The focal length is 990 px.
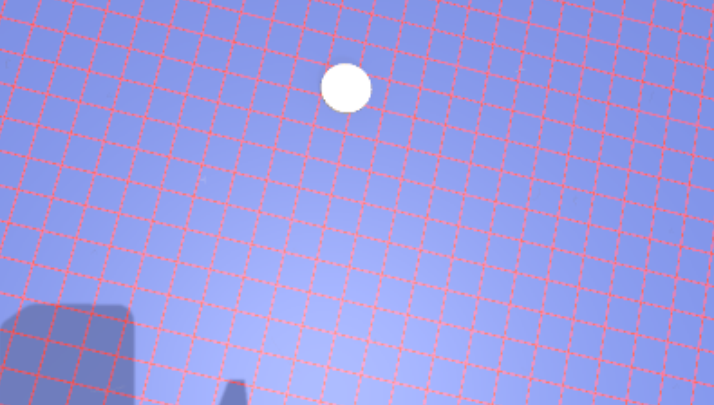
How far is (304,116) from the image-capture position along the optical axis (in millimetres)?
365

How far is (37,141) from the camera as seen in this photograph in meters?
0.35

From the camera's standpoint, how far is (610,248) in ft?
1.22

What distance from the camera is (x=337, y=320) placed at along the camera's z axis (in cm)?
35.4

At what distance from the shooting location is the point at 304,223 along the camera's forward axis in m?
0.36

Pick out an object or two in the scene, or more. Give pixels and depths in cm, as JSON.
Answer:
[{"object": "coin", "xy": [346, 89], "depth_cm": 36.6}]

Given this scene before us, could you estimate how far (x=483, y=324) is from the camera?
1.183 ft
